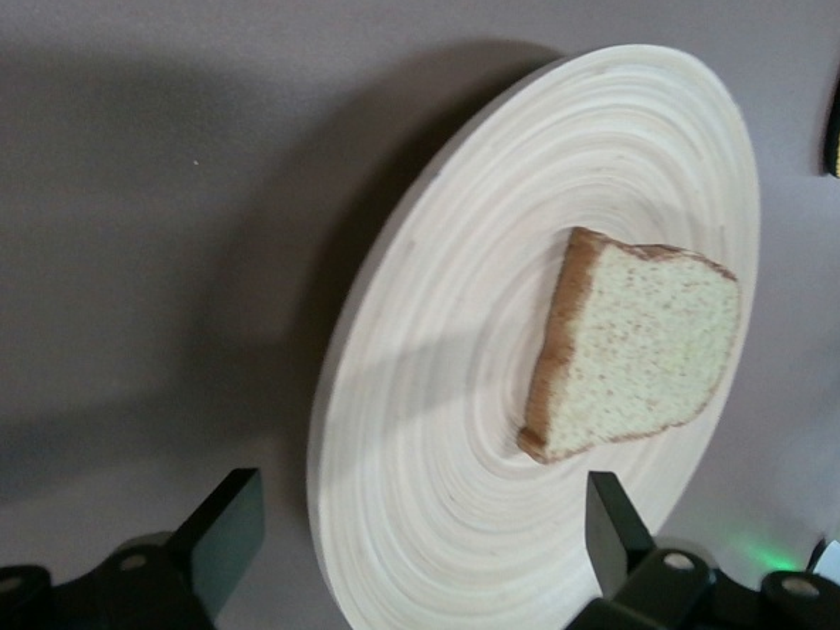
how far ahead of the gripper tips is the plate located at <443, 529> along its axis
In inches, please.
Along the gripper's pointing direction, the plate located at <443, 529> lies ahead of the fingertips by 3.2 inches.

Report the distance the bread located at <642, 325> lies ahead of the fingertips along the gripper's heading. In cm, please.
The approach-axis offset between the TCP and the bread located at <642, 325> is 12.9 centimeters.

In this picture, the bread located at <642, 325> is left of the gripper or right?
Relative to the end effector, the bread located at <642, 325> falls on the right.

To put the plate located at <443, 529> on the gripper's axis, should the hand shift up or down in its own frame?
In the end effector's frame, the vertical direction toward the plate located at <443, 529> is down.

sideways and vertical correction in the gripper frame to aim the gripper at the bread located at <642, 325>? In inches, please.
The sideways and vertical offset from the gripper's axis to the bread located at <642, 325> is 4.2 inches to the right and 1.4 inches up.

